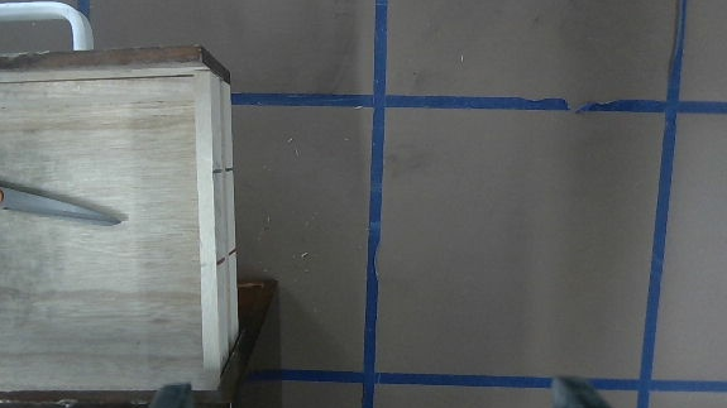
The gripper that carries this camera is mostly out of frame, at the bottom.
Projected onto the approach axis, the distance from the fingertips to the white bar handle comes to 8 in.
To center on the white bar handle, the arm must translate left.
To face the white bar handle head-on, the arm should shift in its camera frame up.
